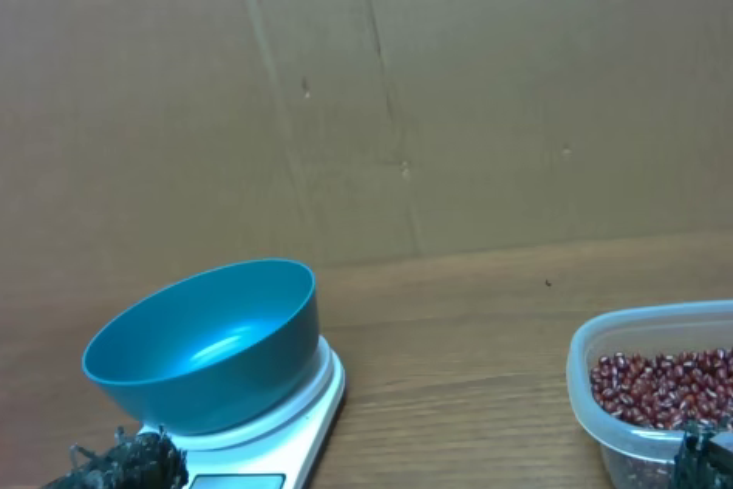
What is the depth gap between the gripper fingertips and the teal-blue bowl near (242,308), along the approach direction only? Still 0.319 metres.
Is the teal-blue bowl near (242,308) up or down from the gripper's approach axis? To aim directly at the teal-blue bowl near (242,308), the end effector must shift, in its own frame, down.
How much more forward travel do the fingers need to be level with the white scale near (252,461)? 0.180 metres forward.
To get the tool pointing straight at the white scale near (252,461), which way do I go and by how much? I'd say 0.121 metres to the left and 0.180 metres down.
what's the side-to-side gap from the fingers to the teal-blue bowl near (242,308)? Roughly 0.171 metres to the left for the teal-blue bowl near (242,308).
